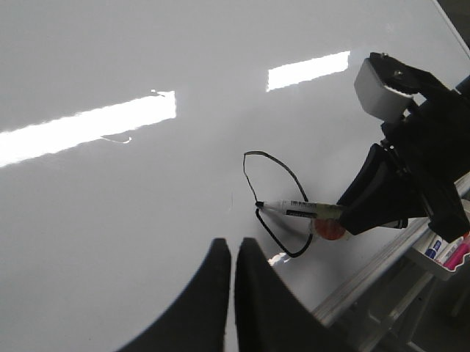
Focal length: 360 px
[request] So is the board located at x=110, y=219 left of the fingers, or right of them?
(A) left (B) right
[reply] A
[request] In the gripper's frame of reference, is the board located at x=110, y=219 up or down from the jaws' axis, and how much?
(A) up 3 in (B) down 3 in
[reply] B
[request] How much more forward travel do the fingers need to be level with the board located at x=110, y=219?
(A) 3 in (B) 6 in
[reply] B
